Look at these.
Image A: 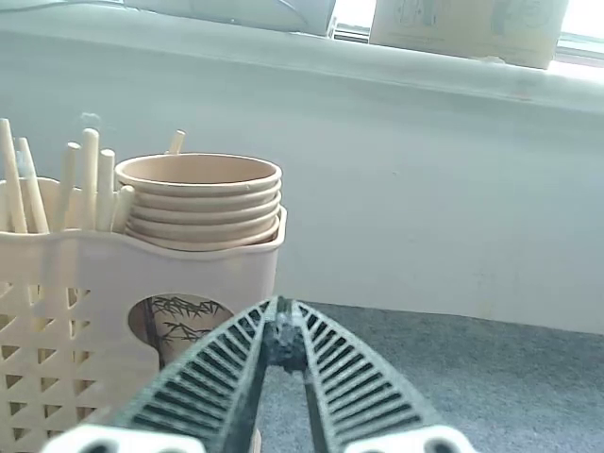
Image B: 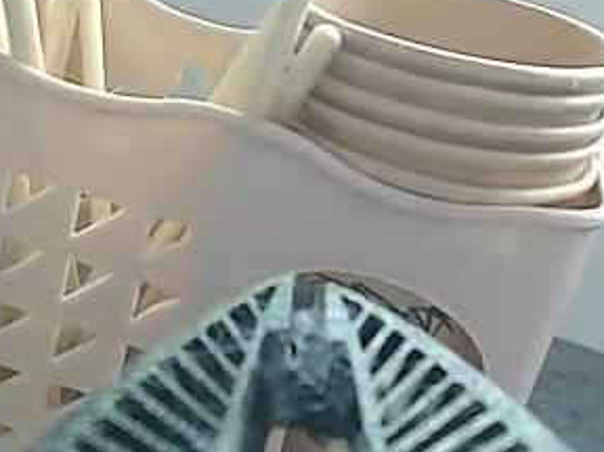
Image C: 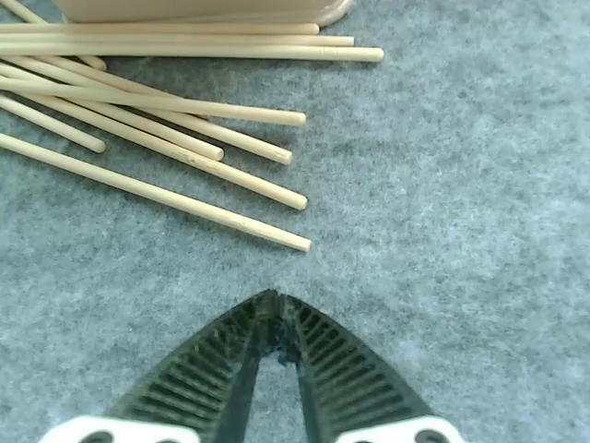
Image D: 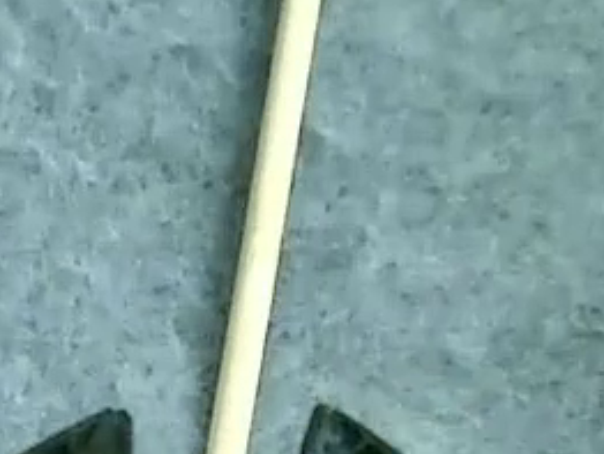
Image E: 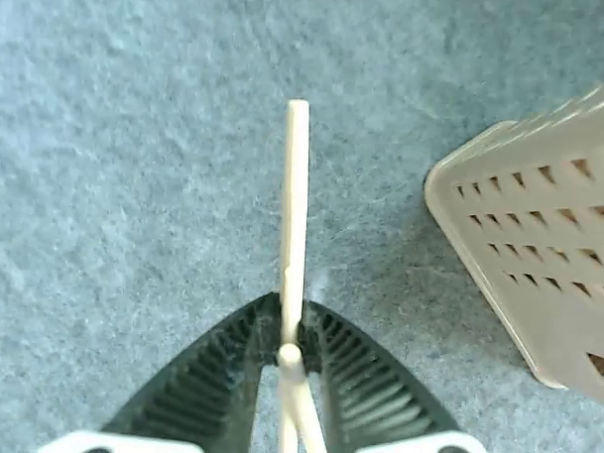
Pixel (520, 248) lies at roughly 18.3 cm from the camera.
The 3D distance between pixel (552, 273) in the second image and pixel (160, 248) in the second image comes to 7.9 cm.
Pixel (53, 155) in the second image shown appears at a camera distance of 19.4 cm.
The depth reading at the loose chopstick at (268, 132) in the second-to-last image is 16.0 cm.
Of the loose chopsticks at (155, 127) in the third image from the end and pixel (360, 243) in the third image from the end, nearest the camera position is pixel (360, 243) in the third image from the end.
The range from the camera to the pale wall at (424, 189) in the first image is 44.7 cm.
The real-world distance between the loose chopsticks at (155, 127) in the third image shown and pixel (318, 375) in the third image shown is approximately 13.1 cm.
